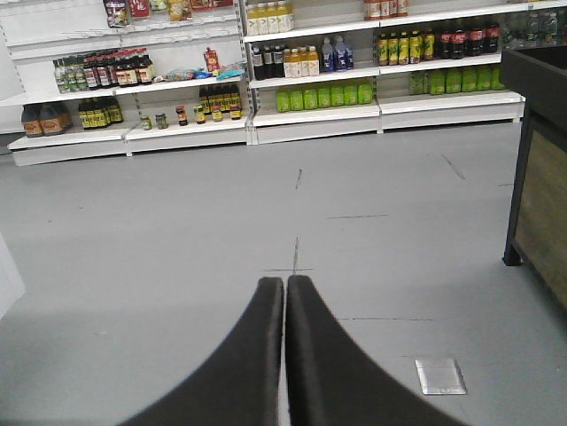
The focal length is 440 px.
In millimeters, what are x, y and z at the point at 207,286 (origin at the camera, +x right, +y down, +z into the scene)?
(-284, 338, 1712)

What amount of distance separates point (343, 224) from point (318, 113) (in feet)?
4.541

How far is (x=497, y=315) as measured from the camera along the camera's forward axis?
55.23 inches

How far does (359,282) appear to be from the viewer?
1.628 metres

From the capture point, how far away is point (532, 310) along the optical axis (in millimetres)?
1405

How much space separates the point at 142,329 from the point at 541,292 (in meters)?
1.358

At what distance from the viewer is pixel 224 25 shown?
326.2 centimetres

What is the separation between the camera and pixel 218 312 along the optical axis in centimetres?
156.3

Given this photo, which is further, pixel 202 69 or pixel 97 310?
pixel 202 69

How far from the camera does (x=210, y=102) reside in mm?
3345

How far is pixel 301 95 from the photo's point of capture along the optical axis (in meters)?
3.221

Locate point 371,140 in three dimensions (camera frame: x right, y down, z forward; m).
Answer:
(0.618, -0.400, 2.994)

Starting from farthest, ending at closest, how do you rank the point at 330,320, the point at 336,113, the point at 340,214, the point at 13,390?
1. the point at 336,113
2. the point at 340,214
3. the point at 13,390
4. the point at 330,320

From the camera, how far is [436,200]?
2132 mm

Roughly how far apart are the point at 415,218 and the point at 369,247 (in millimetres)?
311

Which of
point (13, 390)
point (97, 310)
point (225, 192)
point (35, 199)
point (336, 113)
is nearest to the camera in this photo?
point (13, 390)

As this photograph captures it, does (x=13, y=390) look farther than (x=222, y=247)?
No

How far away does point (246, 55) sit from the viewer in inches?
130.06

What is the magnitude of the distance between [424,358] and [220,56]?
2.763 metres

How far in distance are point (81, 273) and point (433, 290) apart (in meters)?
1.436

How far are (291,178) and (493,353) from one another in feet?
4.992

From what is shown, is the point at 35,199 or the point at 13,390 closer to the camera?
the point at 13,390

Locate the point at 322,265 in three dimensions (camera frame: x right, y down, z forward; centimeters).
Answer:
(16.3, 26.5, 174.7)
